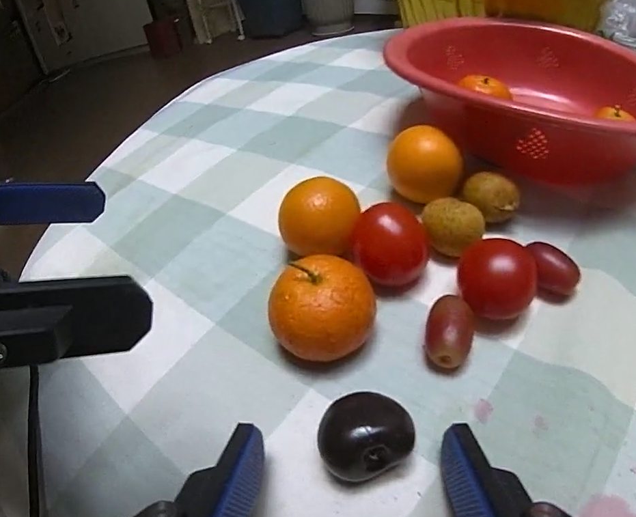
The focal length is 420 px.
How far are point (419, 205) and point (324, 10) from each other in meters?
2.291

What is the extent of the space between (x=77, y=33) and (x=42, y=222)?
475.7 centimetres

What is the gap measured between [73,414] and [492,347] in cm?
17.8

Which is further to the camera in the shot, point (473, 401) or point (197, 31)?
point (197, 31)

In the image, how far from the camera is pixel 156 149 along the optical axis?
0.318 metres

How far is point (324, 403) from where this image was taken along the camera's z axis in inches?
5.46

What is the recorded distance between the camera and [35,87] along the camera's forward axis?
412.0 centimetres

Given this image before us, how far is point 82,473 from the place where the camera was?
0.431 ft

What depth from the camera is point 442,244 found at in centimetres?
16.9

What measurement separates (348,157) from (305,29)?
2.538 metres

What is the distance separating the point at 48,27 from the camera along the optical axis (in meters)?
3.614

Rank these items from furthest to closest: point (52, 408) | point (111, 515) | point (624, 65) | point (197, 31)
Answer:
point (197, 31)
point (624, 65)
point (52, 408)
point (111, 515)

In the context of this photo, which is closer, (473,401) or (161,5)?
(473,401)

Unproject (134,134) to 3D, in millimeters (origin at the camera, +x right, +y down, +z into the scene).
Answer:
(-173, -123, 361)

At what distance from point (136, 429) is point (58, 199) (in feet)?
0.348

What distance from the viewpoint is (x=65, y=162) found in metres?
1.755

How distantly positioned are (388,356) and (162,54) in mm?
3227

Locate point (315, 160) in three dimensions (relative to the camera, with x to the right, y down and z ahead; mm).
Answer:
(-2, -61, 253)

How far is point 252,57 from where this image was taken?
2.118 m

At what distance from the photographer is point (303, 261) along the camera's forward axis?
150 mm

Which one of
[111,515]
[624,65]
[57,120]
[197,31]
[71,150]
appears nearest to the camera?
[111,515]

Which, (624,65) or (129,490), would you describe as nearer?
(129,490)

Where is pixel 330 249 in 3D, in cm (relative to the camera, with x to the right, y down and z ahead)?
(0.5, -0.4, 17.4)
